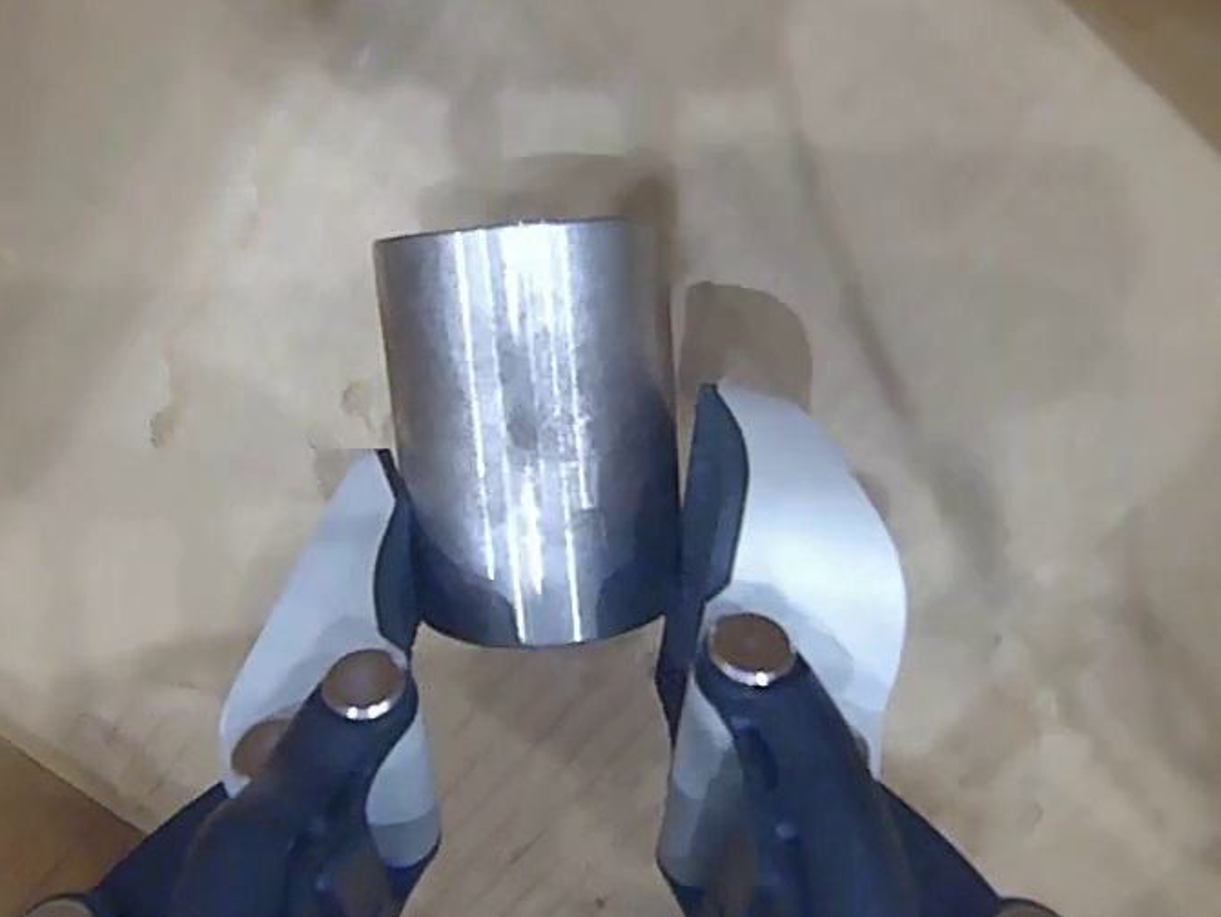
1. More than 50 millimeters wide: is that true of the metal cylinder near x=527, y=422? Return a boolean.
False
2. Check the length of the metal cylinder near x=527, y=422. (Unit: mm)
About 49 millimeters
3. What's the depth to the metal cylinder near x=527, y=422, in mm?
About 100 millimeters
